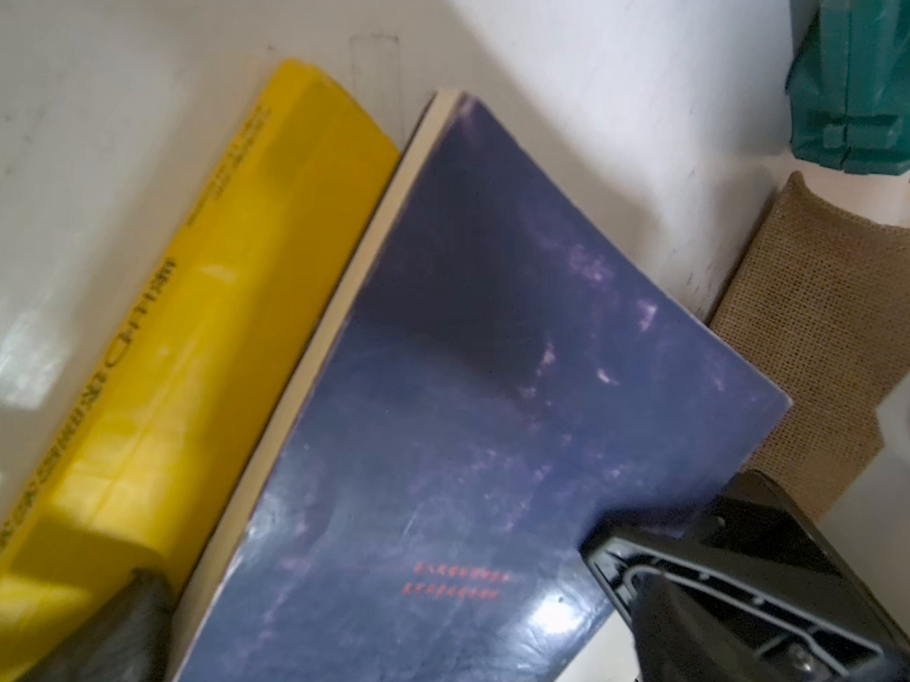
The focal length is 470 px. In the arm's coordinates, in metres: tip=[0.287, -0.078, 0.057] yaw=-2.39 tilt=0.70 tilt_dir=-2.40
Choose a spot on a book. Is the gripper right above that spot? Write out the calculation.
Book: pixel (509, 398)
Going straight down, the gripper lands at: (354, 541)
Error right in the picture ≈ 0.042 m
Error up in the picture ≈ 0.024 m
Picture right, in the arm's axes = (cos(yaw), sin(yaw)) = (cos(-2.39), sin(-2.39)) = (-0.731, -0.683)
Picture up, in the arm's axes = (-sin(yaw), cos(yaw)) = (0.683, -0.731)
Move = error right × picture right + error up × picture up = 0.042 × (-0.731, -0.683) + 0.024 × (0.683, -0.731) = (-0.014, -0.046) m
Target = tip + move = (0.287, -0.078) + (-0.014, -0.046) = (0.273, -0.124) m
Length of the move = √((-0.014)² + (-0.046)²) = 0.048 m
Lined up (within 0.02 m)? 0.048 ≥ 0.02, so no
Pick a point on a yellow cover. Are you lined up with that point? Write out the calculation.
Yellow cover: pixel (127, 491)
Going straight down, the gripper lands at: (354, 541)
Error right in the picture ≈ -0.036 m
Error up in the picture ≈ 0.026 m
Picture right, in the arm's axes = (cos(yaw), sin(yaw)) = (cos(-2.39), sin(-2.39)) = (-0.731, -0.683)
Picture up, in the arm's axes = (-sin(yaw), cos(yaw)) = (0.683, -0.731)
Move = error right × picture right + error up × picture up = -0.036 × (-0.731, -0.683) + 0.026 × (0.683, -0.731) = (0.044, 0.006) m
Target = tip + move = (0.287, -0.078) + (0.044, 0.006) = (0.331, -0.072) m
Length of the move = √(0.044² + 0.006²) = 0.044 m
Lined up (within 0.02 m)? 0.044 ≥ 0.02, so no
